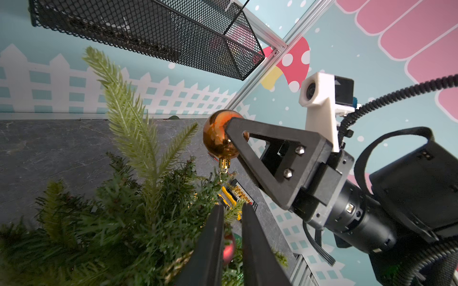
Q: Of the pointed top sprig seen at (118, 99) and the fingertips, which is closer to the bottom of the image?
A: The fingertips are closer to the bottom edge than the pointed top sprig seen at (118, 99).
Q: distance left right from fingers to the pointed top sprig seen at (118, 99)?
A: 8.6 centimeters to the left to line up with the pointed top sprig seen at (118, 99).
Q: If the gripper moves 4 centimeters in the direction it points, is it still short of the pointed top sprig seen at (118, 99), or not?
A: yes
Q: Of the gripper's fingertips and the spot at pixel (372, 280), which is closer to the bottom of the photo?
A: The spot at pixel (372, 280) is nearer the bottom of the photo than the gripper's fingertips.
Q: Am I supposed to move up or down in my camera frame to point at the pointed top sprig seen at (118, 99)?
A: Looks like up.
